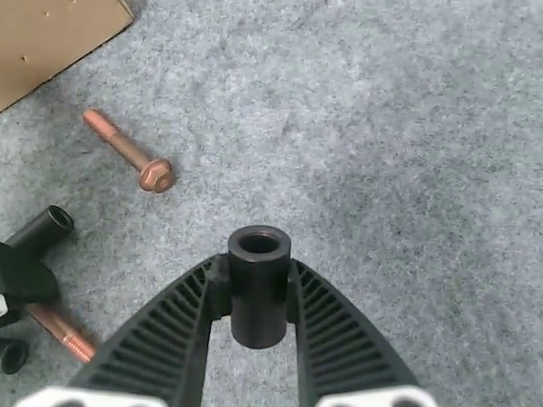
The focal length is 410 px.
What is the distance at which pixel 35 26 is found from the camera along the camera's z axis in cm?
23.9

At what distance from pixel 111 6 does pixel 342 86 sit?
0.149m

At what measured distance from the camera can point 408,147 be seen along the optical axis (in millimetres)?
218

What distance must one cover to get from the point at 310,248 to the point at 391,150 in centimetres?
6.9

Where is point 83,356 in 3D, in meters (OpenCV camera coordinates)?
(-0.097, 0.079, 0.216)

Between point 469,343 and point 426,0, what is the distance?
18.9 centimetres

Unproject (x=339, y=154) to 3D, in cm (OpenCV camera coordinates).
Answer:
(3.7, -2.7, 22.4)

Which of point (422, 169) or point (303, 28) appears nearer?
point (422, 169)

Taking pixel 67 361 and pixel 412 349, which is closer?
pixel 412 349

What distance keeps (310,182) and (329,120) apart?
0.038 metres

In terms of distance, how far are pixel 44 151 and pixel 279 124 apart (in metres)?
0.149

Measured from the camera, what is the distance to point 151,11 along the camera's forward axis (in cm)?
27.4

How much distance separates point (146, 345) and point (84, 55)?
243 millimetres

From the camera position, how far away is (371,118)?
226 millimetres

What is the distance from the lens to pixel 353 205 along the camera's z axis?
216 millimetres

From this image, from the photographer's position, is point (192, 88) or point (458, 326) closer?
point (458, 326)

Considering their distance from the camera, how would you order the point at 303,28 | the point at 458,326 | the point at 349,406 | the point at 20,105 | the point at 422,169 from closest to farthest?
the point at 349,406, the point at 458,326, the point at 422,169, the point at 303,28, the point at 20,105

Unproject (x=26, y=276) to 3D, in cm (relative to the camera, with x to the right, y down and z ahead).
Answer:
(-11.9, 3.5, 20.4)

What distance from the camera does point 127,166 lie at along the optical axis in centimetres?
24.7

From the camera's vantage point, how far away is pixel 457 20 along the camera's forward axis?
23.0 centimetres

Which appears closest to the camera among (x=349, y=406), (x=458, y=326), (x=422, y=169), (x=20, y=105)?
(x=349, y=406)

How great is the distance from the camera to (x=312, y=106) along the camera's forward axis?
0.767ft

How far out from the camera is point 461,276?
0.647ft
